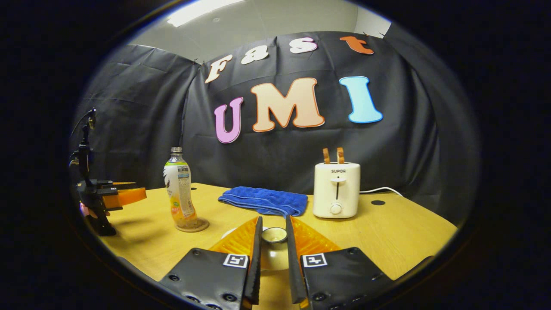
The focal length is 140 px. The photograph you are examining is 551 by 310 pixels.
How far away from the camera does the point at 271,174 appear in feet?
2.548

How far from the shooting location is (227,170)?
896mm

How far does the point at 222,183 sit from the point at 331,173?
0.778 m

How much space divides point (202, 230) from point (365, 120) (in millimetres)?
806

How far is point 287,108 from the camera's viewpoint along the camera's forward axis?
2.269 feet

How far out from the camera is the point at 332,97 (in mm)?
627

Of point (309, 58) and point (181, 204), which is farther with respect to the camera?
point (309, 58)

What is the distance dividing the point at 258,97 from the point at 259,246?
0.812 meters

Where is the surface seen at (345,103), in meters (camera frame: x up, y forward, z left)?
(0.318, 0.601, -0.369)

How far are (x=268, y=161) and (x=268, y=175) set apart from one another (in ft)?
0.290

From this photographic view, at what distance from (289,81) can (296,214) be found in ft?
2.508

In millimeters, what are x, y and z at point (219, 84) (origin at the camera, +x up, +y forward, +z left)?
(672, 913, 447)

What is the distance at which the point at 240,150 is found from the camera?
2.746ft

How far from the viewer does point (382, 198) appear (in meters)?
0.440

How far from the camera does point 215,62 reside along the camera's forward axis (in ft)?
3.193

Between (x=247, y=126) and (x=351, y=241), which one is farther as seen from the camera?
(x=247, y=126)

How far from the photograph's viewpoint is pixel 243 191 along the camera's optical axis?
1.743 ft

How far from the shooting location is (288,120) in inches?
27.46

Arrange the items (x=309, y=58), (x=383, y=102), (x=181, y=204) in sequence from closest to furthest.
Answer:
(x=181, y=204) < (x=383, y=102) < (x=309, y=58)

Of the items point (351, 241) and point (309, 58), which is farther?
point (309, 58)

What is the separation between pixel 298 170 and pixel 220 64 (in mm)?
1255

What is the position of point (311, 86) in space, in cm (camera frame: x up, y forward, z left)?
(44.0, 64.8, -20.0)

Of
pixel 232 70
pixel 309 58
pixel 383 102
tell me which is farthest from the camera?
pixel 232 70
